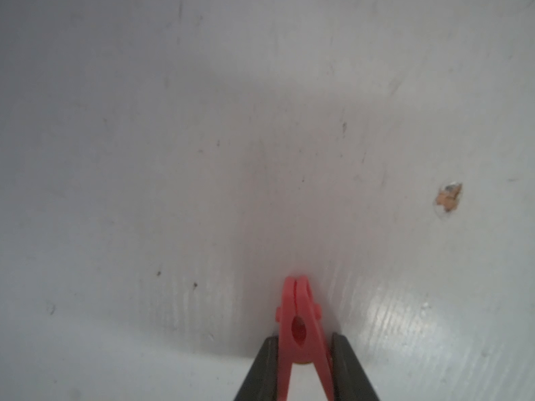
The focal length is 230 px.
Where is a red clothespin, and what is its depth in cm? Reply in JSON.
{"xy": [303, 340], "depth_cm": 8.0}
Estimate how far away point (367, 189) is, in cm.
8.0
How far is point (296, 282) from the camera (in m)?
0.086
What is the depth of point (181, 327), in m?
0.093
